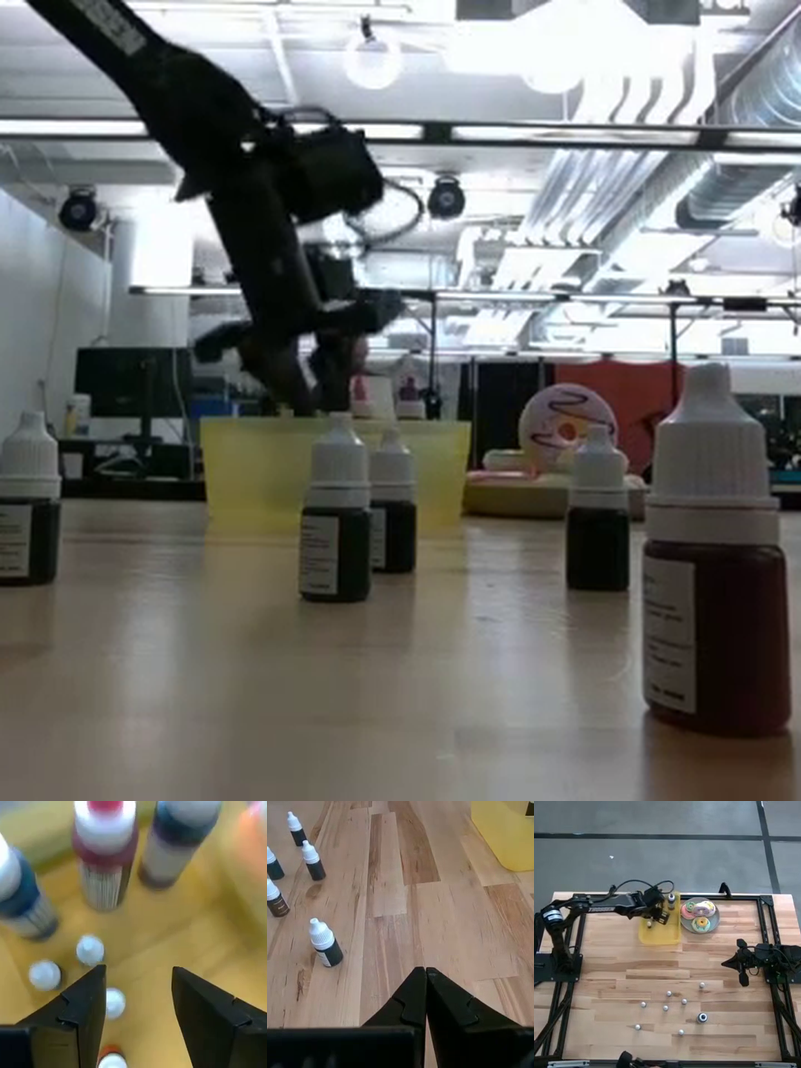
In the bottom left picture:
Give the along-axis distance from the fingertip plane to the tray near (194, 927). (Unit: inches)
About 3.5 inches.
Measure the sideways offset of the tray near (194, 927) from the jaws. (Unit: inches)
Right 1.9 inches.
